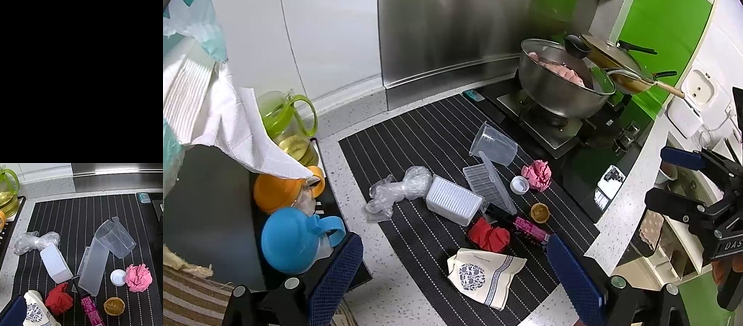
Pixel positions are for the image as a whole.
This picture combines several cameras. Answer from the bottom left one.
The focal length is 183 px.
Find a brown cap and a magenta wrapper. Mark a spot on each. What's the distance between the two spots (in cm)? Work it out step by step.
Brown cap: at (114, 306), depth ≈ 31.1 cm
Magenta wrapper: at (94, 316), depth ≈ 29.1 cm
Offset across the image ≈ 3.8 cm
Depth offset = 31.1 − 29.1 = 2.0 cm
Distance = √(offset across the image² + depth offset²) = √(3.8² + 2.0²) = 4.3 cm
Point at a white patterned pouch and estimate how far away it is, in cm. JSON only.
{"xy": [39, 319], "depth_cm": 30.5}
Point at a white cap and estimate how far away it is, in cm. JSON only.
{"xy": [118, 277], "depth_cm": 34.8}
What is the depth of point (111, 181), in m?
0.513
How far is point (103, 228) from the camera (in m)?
0.360
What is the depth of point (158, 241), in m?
0.400
